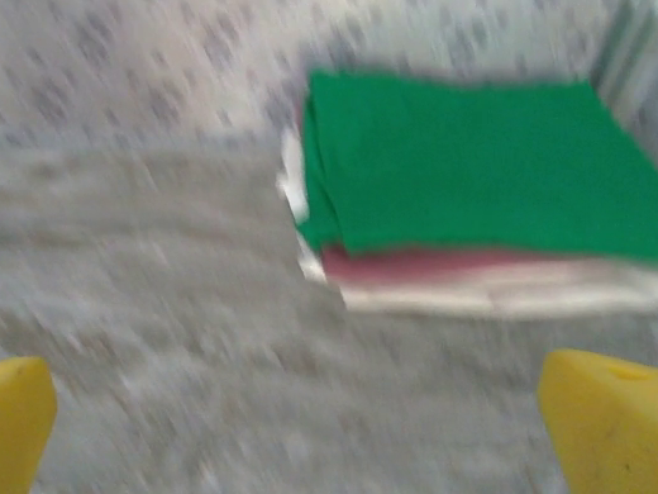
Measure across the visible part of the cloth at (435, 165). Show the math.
True size ≈ 25.9 cm
Opposite edges: (305, 161), (657, 172)
Size in pixels = sqrt((657 - 305)^2 + (172 - 161)^2) = 352 px
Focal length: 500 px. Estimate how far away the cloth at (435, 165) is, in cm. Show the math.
Distance from the camera = focal length * true size / size in pixels = 500 * 25.9 / 352 = 36.8 cm
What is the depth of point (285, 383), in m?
0.306
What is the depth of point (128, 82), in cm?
47.9
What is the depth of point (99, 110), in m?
0.498
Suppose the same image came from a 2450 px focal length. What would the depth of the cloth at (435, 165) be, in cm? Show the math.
Distance from the camera = focal length * true size / size in pixels = 2450 * 25.9 / 352 = 180.3 cm
